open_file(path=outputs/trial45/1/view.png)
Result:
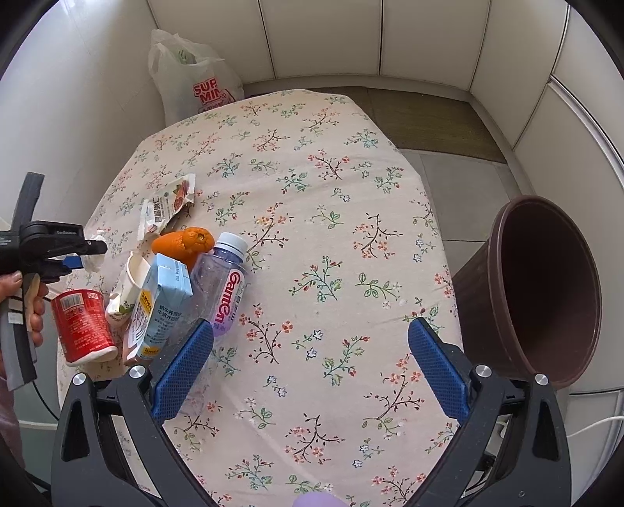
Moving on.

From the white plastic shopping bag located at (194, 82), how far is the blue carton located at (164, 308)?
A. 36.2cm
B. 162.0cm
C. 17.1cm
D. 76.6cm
D
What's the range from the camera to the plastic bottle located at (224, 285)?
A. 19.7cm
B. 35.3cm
A
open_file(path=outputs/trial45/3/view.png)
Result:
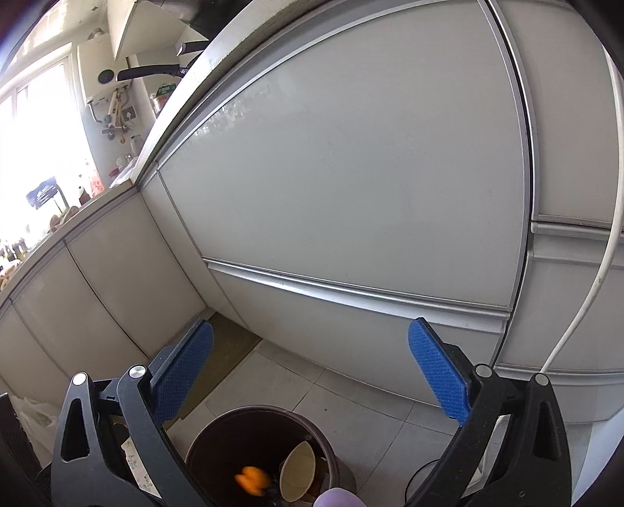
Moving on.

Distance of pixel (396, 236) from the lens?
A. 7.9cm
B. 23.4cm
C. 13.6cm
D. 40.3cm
B
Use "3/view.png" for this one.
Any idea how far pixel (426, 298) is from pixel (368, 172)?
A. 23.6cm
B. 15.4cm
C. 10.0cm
B
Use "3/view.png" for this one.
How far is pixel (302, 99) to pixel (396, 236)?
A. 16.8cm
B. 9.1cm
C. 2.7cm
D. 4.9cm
A
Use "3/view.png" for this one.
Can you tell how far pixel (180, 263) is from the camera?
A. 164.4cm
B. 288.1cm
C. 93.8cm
C
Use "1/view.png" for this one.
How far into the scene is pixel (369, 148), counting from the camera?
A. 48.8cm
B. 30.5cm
B
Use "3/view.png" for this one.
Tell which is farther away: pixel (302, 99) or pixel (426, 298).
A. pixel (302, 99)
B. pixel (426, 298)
B
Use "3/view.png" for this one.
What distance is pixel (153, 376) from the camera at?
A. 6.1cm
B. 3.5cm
A
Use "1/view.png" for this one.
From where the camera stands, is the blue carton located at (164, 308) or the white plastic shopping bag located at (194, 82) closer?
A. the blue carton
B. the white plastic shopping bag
A
